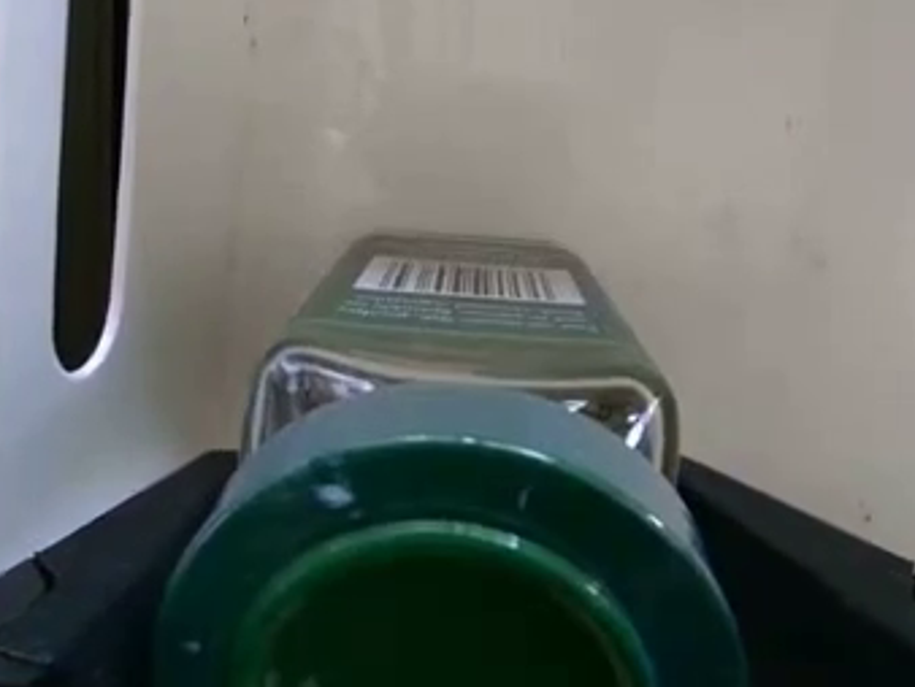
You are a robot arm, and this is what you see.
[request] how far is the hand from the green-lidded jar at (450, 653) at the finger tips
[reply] Roughly 4.8 centimetres
